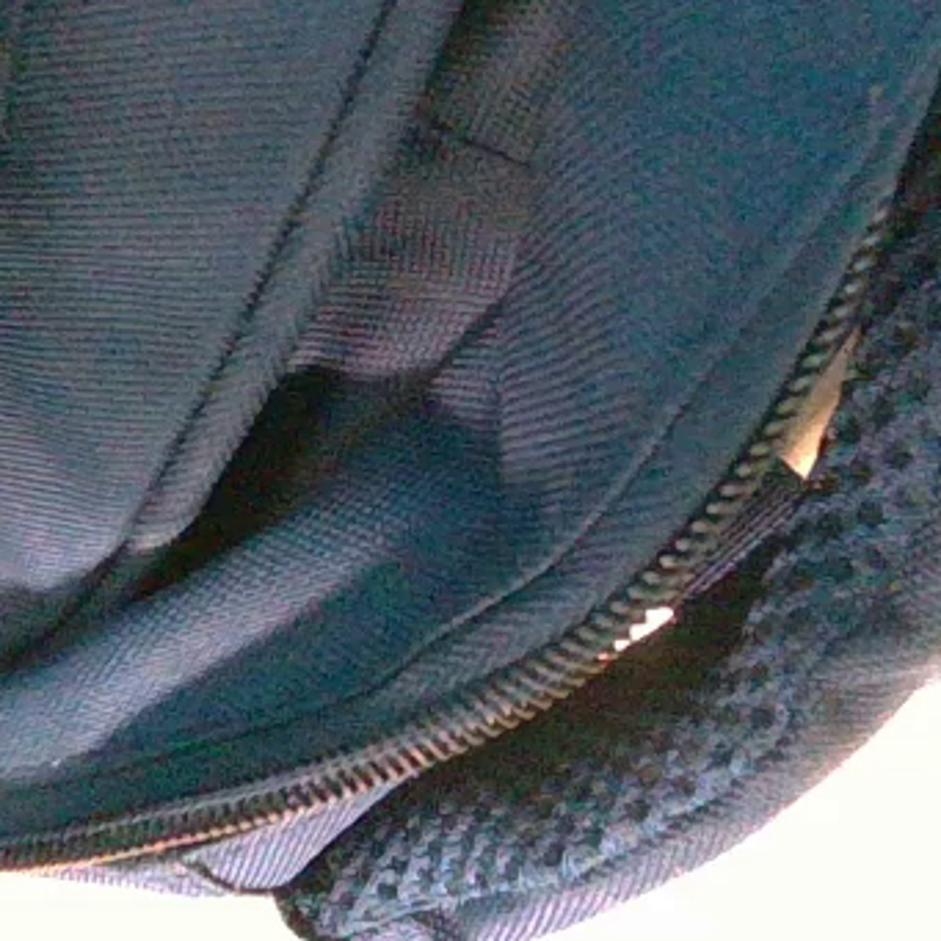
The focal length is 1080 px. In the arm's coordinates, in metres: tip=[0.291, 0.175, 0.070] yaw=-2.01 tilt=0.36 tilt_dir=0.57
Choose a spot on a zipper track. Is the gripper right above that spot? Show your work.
Zipper track: at (525, 688)
Where the gripper would land: (468, 735)
Gap right in the image ~ 0.004 m
Gap up in the image ~ 0.005 m
Image right, in the arm's axes = (cos(yaw), sin(yaw)) = (cos(-2.01), sin(-2.01)) = (-0.425, -0.905)
Image up, in the arm's axes = (-sin(yaw), cos(yaw)) = (0.905, -0.425)
Move = gap right * image right + gap up * image up = 0.004 * (-0.425, -0.905) + 0.005 * (0.905, -0.425) = (0.003, -0.006) m
New position = tip + move = (0.291, 0.175) + (0.003, -0.006) = (0.294, 0.169) m
Distance to move = sqrt(0.003**2 + (-0.006)**2) = 0.007 m
Lined up (within 0.02 m)? 0.007 < 0.02, so yes
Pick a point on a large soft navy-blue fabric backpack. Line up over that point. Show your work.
Large soft navy-blue fabric backpack: at (271, 211)
Where the gripper would land: (468, 735)
Gap right in the image ~ -0.017 m
Gap up in the image ~ 0.046 m
Image right, in the arm's axes = (cos(yaw), sin(yaw)) = (cos(-2.01), sin(-2.01)) = (-0.425, -0.905)
Image up, in the arm's axes = (-sin(yaw), cos(yaw)) = (0.905, -0.425)
Move = gap right * image right + gap up * image up = -0.017 * (-0.425, -0.905) + 0.046 * (0.905, -0.425) = (0.049, -0.004) m
New position = tip + move = (0.291, 0.175) + (0.049, -0.004) = (0.340, 0.171) m
Distance to move = sqrt(0.049**2 + (-0.004)**2) = 0.049 m
Already lined up (within 0.02 m)? 0.049 >= 0.02, so no
